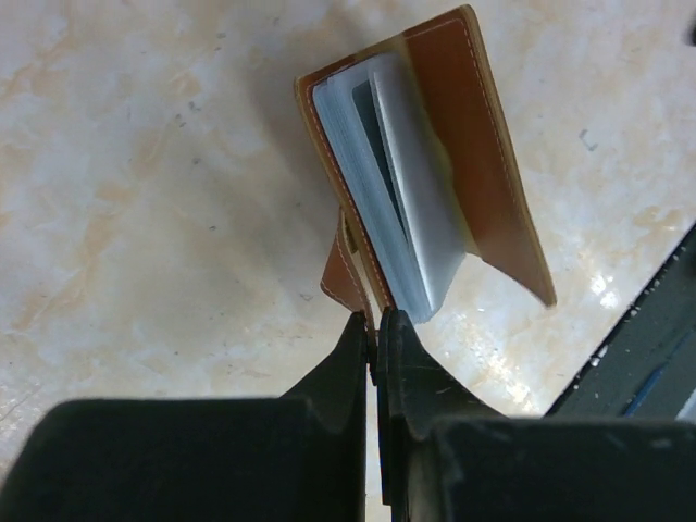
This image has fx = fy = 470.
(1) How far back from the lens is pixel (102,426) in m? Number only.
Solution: 0.034
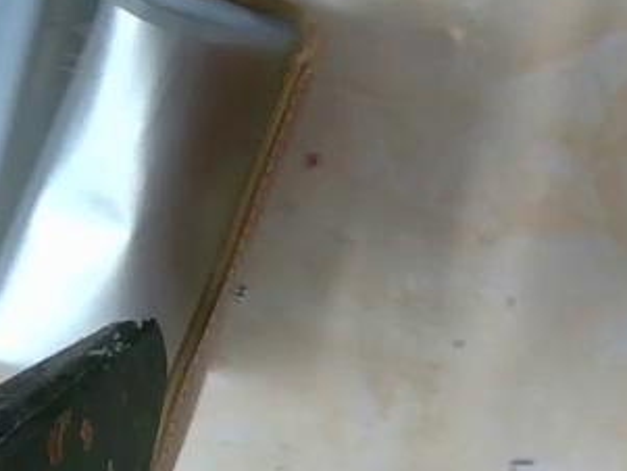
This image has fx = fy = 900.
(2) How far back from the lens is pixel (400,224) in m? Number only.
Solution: 0.228
